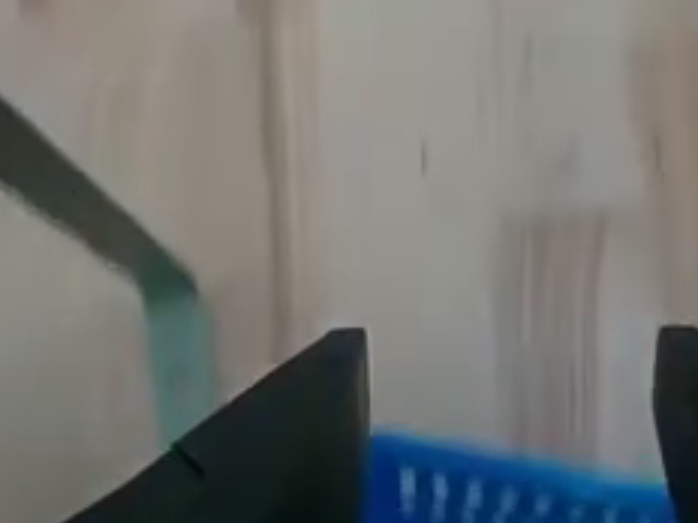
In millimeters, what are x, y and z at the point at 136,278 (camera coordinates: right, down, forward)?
(-51, 4, 242)

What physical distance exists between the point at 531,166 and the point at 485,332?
0.047 meters

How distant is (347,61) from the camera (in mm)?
276

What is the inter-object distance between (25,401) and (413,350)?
0.328 feet

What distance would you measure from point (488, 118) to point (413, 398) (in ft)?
0.261

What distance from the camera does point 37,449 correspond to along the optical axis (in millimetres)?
255

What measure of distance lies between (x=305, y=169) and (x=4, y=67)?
0.094 metres

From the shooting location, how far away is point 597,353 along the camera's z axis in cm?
24.8

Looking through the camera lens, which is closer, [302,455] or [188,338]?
[302,455]

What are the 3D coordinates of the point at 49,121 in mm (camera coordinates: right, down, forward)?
(-84, -40, 280)

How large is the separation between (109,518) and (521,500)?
158mm

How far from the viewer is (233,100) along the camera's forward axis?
27.6cm

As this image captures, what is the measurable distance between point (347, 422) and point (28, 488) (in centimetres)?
18.8

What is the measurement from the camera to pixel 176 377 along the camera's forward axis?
256 millimetres

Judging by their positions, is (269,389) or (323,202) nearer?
(269,389)

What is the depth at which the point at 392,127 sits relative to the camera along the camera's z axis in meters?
0.269

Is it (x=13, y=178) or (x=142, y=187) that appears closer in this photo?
(x=13, y=178)

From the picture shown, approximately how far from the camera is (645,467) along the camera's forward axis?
24.0 centimetres

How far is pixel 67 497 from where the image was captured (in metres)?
0.251

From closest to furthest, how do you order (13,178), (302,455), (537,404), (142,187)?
(302,455) → (13,178) → (537,404) → (142,187)

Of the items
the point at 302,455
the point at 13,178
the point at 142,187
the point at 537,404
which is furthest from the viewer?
the point at 142,187

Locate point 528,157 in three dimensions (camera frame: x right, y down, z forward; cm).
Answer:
(4.9, -2.9, 26.4)

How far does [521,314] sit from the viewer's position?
0.253 meters
